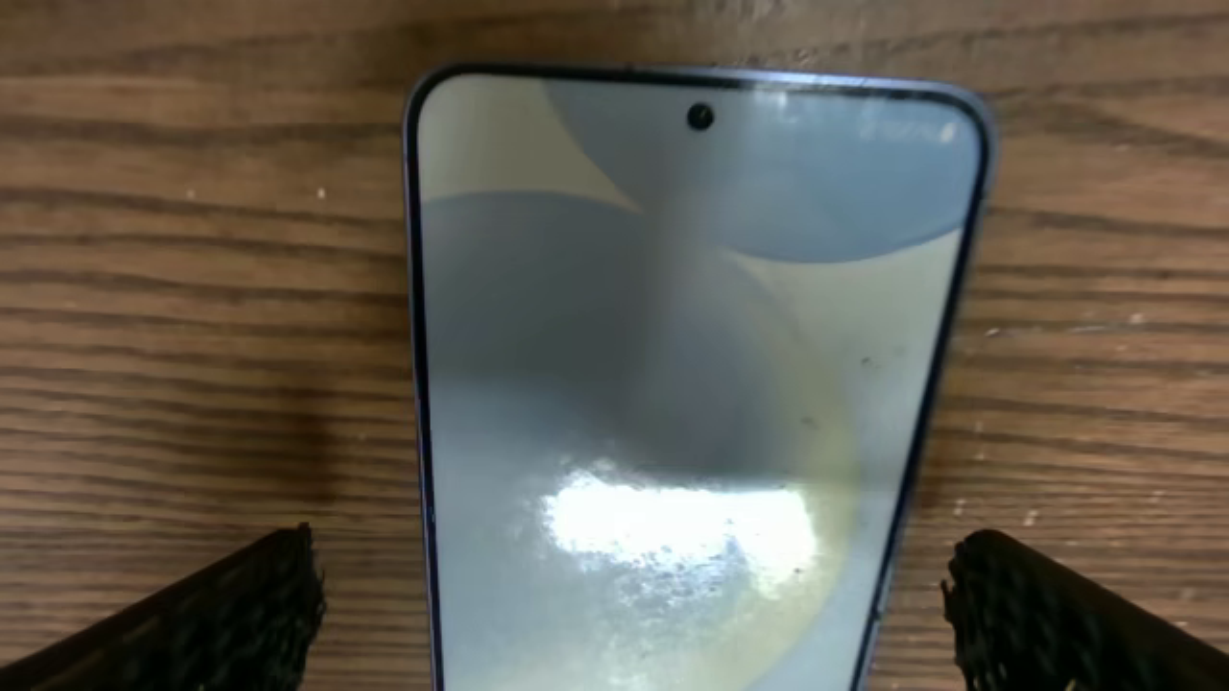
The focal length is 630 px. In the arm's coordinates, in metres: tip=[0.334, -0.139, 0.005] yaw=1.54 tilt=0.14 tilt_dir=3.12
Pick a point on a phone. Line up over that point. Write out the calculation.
Phone: pixel (694, 227)
Where the gripper would land: (611, 519)
Offset right in the picture: about 0.011 m
Offset up in the picture: about 0.050 m
Picture right, in the arm's axes = (cos(yaw), sin(yaw)) = (cos(1.54), sin(1.54)) = (0.031, 1.000)
Picture up, in the arm's axes = (-sin(yaw), cos(yaw)) = (-1.000, 0.031)
Move = offset right * picture right + offset up * picture up = 0.011 * (0.031, 1.000) + 0.050 * (-1.000, 0.031) = (-0.050, 0.013) m
Goal = tip + move = (0.334, -0.139) + (-0.050, 0.013) = (0.284, -0.126) m
Length of the move = sqrt((-0.050)^2 + 0.013^2) = 0.052 m
Lined up before moving (within 0.02 m)? 0.052 >= 0.02, so no
